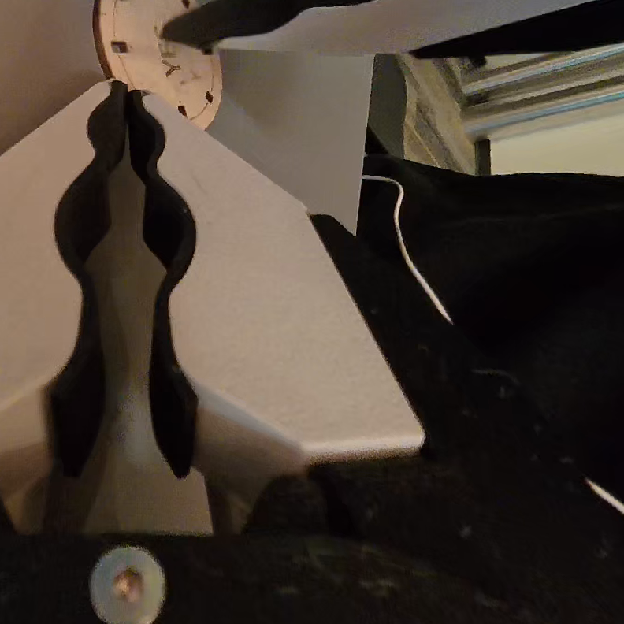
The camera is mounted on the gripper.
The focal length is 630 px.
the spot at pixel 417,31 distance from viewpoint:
14 centimetres.
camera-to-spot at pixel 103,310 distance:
15 centimetres.
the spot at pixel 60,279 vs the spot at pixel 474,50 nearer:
The spot at pixel 60,279.
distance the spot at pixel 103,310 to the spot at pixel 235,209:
6 centimetres.
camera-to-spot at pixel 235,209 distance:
10 centimetres.
